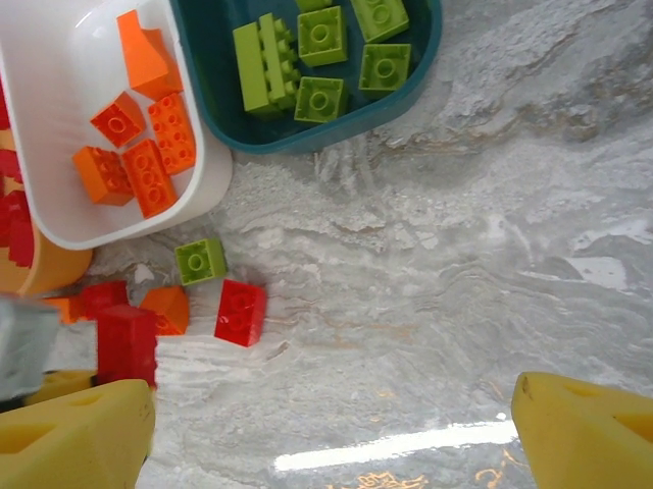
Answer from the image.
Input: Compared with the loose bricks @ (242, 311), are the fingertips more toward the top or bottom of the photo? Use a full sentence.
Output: The fingertips are closer to the bottom edge than the loose bricks @ (242, 311).
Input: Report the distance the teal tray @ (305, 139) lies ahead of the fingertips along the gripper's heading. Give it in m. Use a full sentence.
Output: Projected onto the approach axis, the distance from the fingertips to the teal tray @ (305, 139) comes to 0.183 metres.
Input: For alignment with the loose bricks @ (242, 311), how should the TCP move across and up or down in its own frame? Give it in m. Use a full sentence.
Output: The alignment correction needed for the loose bricks @ (242, 311) in gripper coordinates is 0.067 metres to the left and 0.107 metres down.
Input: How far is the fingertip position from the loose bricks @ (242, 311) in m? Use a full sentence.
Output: From the end effector fingertips to the loose bricks @ (242, 311) it is 0.227 metres.
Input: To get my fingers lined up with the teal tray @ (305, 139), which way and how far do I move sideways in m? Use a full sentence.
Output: Centering the tool tip on the teal tray @ (305, 139) calls for a sideways translation of 0.014 metres to the left.
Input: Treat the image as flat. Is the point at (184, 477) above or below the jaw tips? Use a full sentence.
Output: In the image, the point at (184, 477) is below the jaw tips.
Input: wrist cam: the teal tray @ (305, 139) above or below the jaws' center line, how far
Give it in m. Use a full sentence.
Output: Relative to where the jaws point in the wrist view, the teal tray @ (305, 139) is 0.026 metres up.
